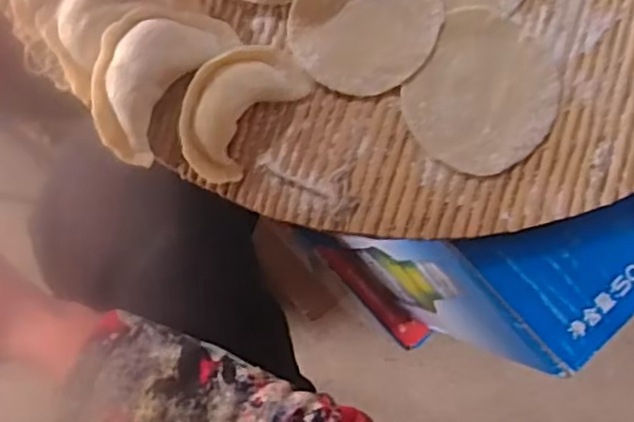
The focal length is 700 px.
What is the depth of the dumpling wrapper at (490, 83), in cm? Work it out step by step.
Opposite edges: (526, 26), (440, 165)
True size: about 6.4 cm
Size in the image = sqrt((526 - 440)^2 + (165 - 26)^2) = 163 px
Distance from the camera = focal length * true size / size in the image = 700 * 6.4 / 163 = 27.5 cm
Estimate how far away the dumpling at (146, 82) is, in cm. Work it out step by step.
Opposite edges: (223, 21), (120, 158)
True size: about 6.5 cm
Size in the image = sqrt((223 - 120)^2 + (158 - 21)^2) = 171 px
Distance from the camera = focal length * true size / size in the image = 700 * 6.5 / 171 = 26.6 cm
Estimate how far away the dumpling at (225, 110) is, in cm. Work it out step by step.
Opposite edges: (285, 51), (190, 170)
True size: about 5.8 cm
Size in the image = sqrt((285 - 190)^2 + (170 - 51)^2) = 152 px
Distance from the camera = focal length * true size / size in the image = 700 * 5.8 / 152 = 26.7 cm
